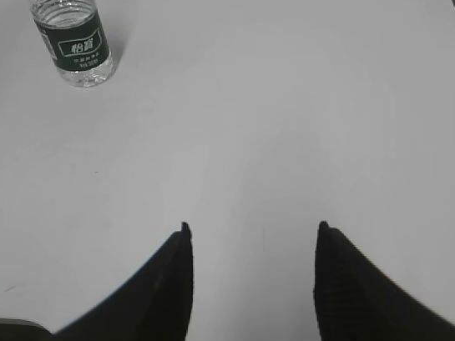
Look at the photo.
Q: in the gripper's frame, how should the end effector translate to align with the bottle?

16.8 cm left / 2.4 cm up

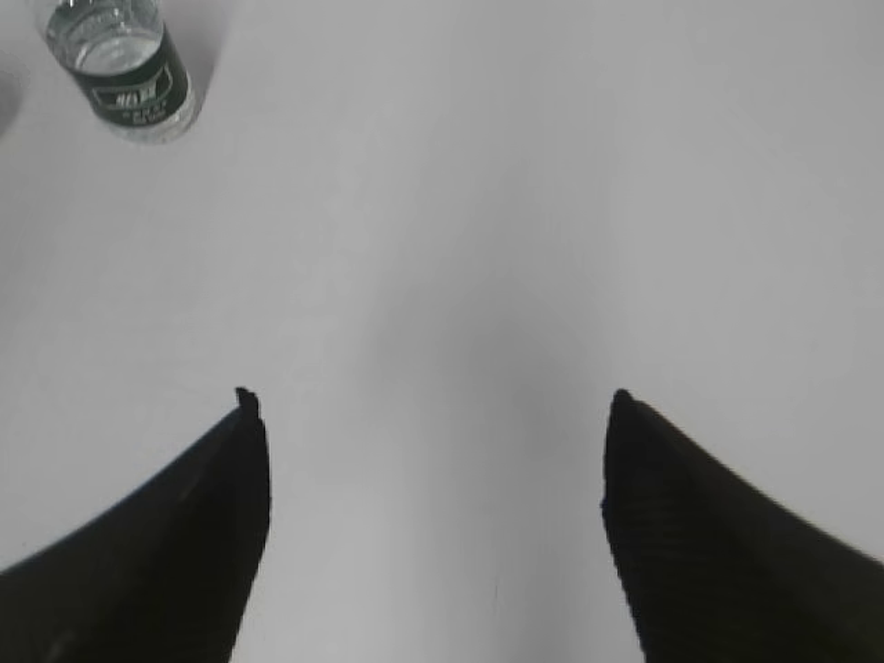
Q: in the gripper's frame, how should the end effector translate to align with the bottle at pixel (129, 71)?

16.6 cm left / 3.5 cm up

